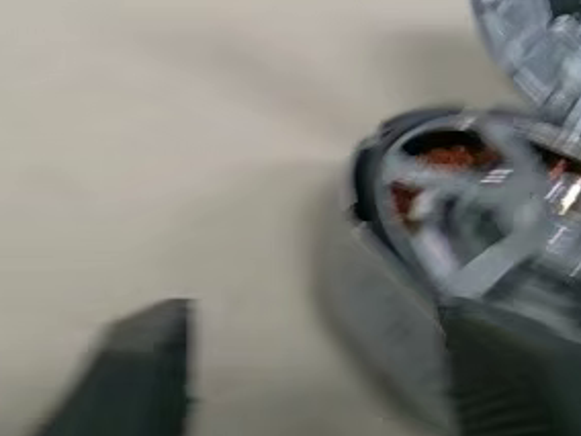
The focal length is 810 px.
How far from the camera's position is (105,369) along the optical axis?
7.9 centimetres

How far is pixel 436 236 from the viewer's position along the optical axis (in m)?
0.165

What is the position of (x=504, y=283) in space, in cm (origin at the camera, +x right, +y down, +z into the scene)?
(4.2, 1.3, 16.0)

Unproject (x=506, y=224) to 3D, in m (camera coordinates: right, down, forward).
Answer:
(0.045, 0.001, 0.172)

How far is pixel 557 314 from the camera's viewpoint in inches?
6.33

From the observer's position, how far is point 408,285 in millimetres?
150

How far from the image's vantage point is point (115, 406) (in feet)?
0.240

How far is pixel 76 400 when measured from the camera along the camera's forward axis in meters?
0.074

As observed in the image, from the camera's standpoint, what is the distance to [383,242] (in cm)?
15.6

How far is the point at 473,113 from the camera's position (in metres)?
0.192

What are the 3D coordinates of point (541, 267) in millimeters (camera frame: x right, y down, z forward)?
(51, 10, 166)

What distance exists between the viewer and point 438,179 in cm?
17.6
